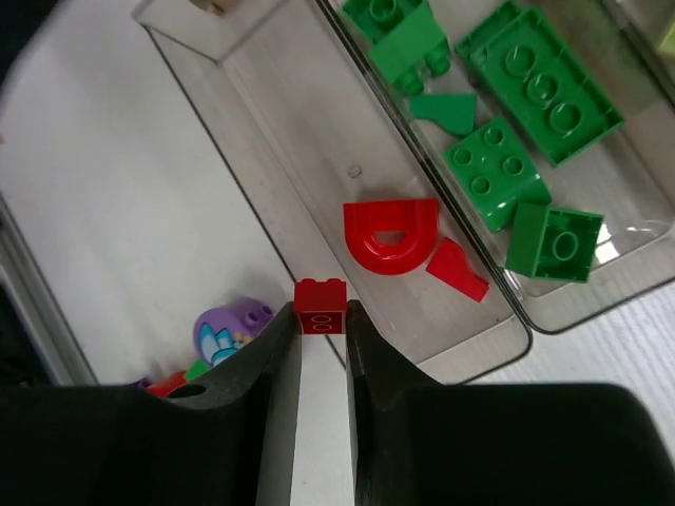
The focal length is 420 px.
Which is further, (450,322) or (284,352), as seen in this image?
(450,322)

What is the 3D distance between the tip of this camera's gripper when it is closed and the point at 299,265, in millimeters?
111

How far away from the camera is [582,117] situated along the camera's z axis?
175 millimetres

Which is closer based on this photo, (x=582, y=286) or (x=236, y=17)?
(x=582, y=286)

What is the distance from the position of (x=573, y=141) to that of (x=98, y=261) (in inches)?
12.59

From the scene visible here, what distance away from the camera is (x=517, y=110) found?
0.184m

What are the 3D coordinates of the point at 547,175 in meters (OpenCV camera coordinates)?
(0.102, -0.039, 0.203)

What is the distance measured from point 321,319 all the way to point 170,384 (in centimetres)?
19.6

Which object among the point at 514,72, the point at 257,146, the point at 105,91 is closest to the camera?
the point at 514,72

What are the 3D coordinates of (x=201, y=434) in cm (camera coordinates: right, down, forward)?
(-1.6, 2.1, 4.8)

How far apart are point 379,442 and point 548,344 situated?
0.194 m

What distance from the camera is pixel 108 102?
29.4 centimetres

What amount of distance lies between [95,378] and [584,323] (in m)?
0.348

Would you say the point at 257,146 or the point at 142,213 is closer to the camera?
the point at 257,146

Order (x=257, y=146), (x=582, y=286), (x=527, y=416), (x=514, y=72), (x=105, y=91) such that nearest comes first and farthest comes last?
1. (x=527, y=416)
2. (x=514, y=72)
3. (x=582, y=286)
4. (x=257, y=146)
5. (x=105, y=91)

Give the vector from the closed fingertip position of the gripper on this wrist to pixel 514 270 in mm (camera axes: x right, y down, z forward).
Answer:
(85, -13, 40)

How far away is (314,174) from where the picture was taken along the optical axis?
0.246m

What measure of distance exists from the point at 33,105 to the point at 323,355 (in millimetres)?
297

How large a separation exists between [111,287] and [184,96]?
15.2cm

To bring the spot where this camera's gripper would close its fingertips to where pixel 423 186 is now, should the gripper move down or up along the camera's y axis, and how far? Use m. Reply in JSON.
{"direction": "up", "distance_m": 0.057}

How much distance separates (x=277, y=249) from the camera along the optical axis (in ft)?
0.862

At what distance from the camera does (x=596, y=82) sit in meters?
0.170

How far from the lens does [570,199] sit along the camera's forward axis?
201 millimetres

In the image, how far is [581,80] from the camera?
0.572ft

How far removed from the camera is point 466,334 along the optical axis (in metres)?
0.226

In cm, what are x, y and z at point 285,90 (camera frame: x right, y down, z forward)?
(-3.2, -9.8, 24.7)

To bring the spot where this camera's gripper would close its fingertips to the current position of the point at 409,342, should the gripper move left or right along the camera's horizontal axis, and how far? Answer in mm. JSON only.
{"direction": "right", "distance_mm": 45}
